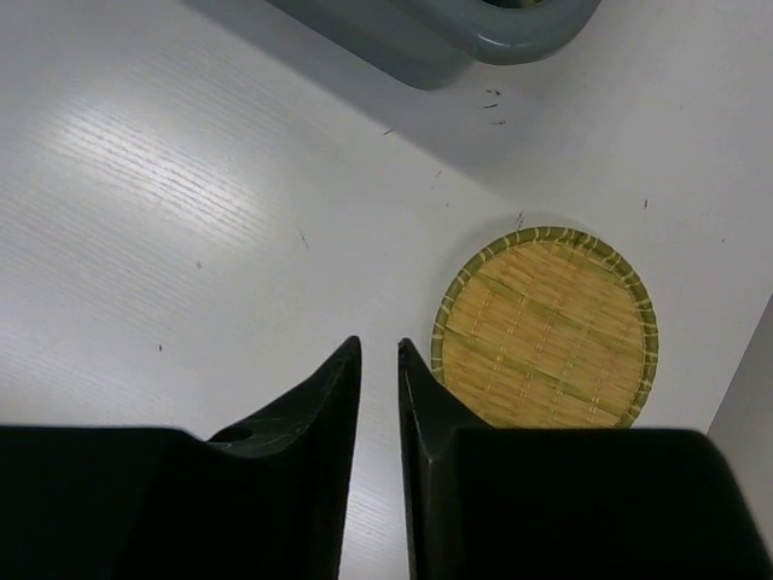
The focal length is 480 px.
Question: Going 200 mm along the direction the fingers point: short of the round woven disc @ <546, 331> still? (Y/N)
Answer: N

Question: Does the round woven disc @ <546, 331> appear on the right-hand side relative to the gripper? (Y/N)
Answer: Y

